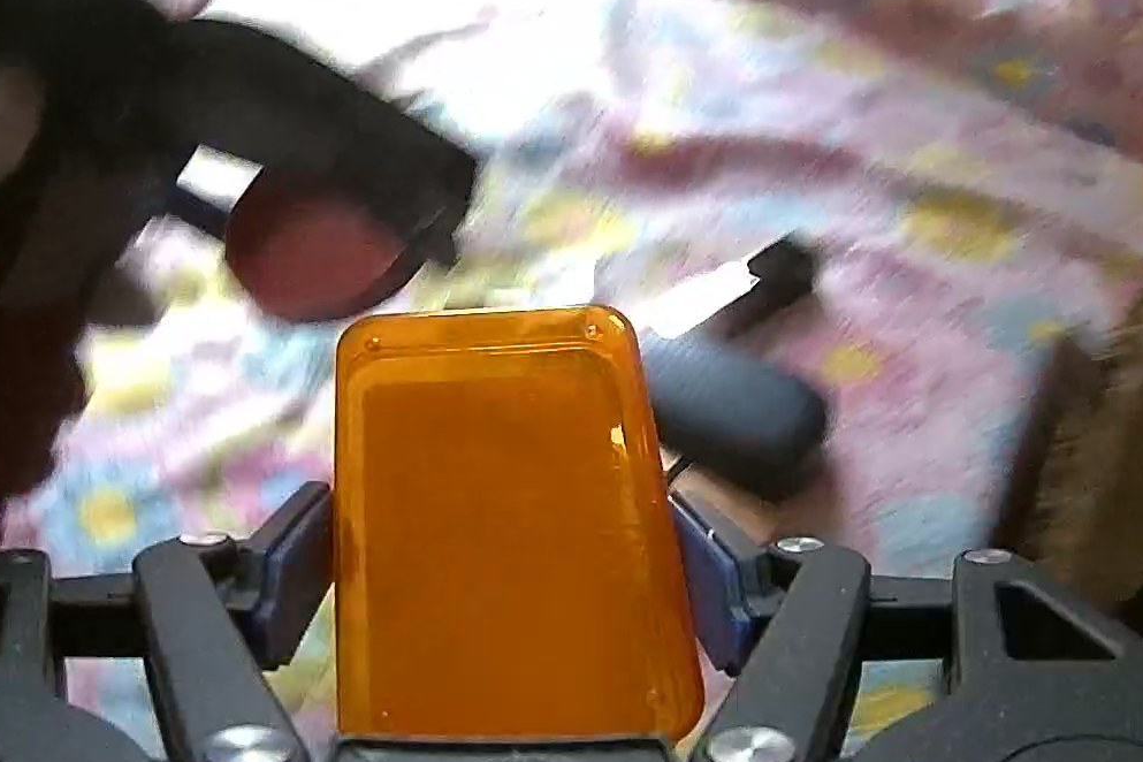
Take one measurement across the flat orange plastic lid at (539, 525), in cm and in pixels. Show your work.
Actual size ≈ 5.0 cm
Opposite edges: (333, 531), (672, 522)
Size in the image = √((672 − 333)² + (531 − 522)²) = 339 px
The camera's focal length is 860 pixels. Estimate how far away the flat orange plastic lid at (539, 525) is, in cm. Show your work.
Depth = focal length × actual size ÷ size in the image = 860 × 5.0 ÷ 339 = 12.7 cm
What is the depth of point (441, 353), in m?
0.135
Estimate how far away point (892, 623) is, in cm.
8.2
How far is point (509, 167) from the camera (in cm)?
45.2
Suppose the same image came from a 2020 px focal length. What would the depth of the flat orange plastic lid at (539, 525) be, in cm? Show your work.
Depth = focal length × actual size ÷ size in the image = 2020 × 5.0 ÷ 339 = 29.8 cm
